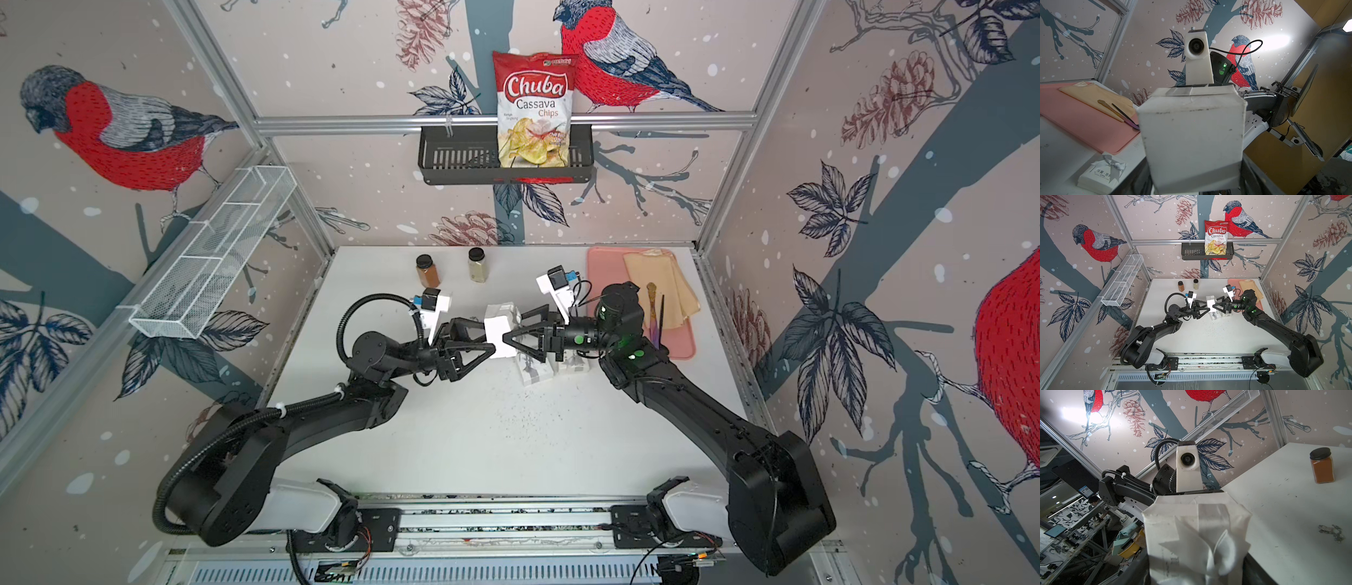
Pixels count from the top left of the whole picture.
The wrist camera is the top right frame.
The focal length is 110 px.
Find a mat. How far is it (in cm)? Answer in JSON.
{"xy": [1090, 125], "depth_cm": 38.6}
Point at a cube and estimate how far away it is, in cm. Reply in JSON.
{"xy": [1192, 135], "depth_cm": 7.2}
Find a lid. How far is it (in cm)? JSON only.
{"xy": [1103, 173], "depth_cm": 26.4}
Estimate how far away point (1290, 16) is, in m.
0.619
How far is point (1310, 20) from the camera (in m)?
0.626
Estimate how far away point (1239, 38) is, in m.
0.642
